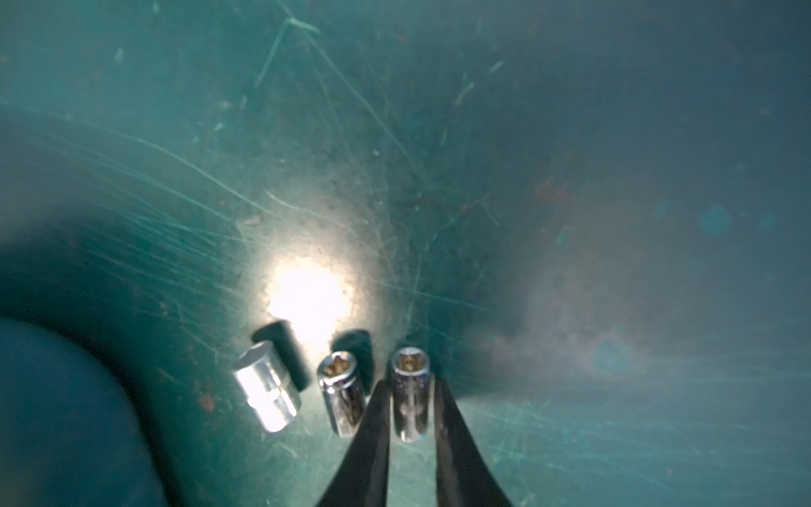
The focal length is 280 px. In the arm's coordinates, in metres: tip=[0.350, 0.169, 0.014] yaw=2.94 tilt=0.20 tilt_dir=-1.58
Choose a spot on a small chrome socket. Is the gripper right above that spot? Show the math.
Small chrome socket: pixel (339, 381)
Going straight down, the gripper lands at: (405, 408)
Offset right in the picture ≈ -0.019 m
Offset up in the picture ≈ 0.017 m
Picture right, in the arm's axes = (cos(yaw), sin(yaw)) = (cos(2.94), sin(2.94)) = (-0.980, 0.200)
Picture up, in the arm's axes = (-sin(yaw), cos(yaw)) = (-0.200, -0.980)
Move = offset right × picture right + offset up × picture up = -0.019 × (-0.980, 0.200) + 0.017 × (-0.200, -0.980) = (0.015, -0.020) m
New position = tip + move = (0.350, 0.169) + (0.015, -0.020) = (0.365, 0.149) m
Distance to move = √(0.015² + (-0.020)²) = 0.025 m
Lined up (within 0.02 m)? 0.025 ≥ 0.02, so no
